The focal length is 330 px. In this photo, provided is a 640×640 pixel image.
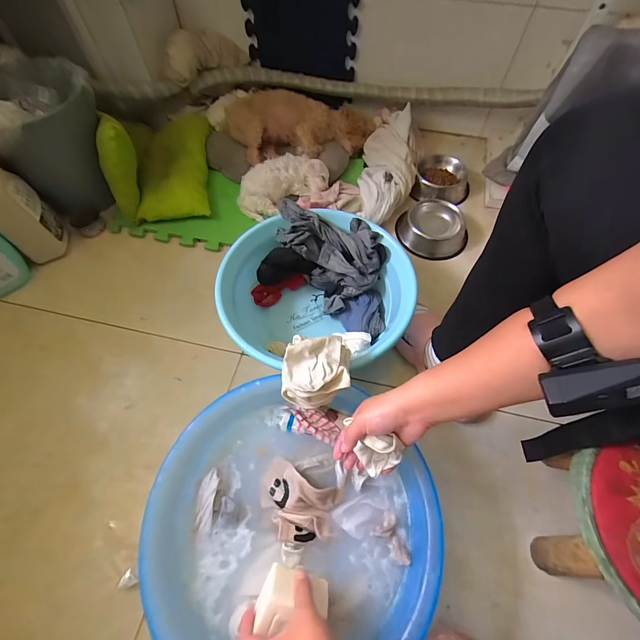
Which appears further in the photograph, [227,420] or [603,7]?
[603,7]

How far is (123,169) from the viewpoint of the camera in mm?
726

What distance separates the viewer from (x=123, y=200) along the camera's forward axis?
0.77 meters

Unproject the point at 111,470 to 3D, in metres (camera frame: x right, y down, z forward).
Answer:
(-0.347, 0.251, 0.551)

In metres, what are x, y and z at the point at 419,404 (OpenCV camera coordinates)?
(0.106, 0.090, 0.355)

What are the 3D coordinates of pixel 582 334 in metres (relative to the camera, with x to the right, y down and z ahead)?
(0.218, 0.012, 0.276)

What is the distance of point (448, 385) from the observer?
342mm

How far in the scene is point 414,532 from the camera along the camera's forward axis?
44.0 cm

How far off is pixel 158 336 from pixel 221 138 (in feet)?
1.93

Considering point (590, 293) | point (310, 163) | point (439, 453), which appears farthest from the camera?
point (310, 163)

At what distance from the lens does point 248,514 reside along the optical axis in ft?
1.50

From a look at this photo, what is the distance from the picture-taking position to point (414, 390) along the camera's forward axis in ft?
1.18

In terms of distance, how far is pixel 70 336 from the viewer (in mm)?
679

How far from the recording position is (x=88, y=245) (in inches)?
31.28

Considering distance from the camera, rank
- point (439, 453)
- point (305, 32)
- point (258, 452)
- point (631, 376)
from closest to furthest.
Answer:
point (631, 376), point (258, 452), point (439, 453), point (305, 32)

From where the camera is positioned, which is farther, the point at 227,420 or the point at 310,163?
the point at 310,163

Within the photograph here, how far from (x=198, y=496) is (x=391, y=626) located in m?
0.28

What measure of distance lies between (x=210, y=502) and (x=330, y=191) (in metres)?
0.70

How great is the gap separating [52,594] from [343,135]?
110.3cm

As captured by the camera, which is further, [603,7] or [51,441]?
[603,7]

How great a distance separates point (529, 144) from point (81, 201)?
3.513 feet

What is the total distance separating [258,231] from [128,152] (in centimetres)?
36.8

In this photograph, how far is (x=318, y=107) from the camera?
88.1 cm
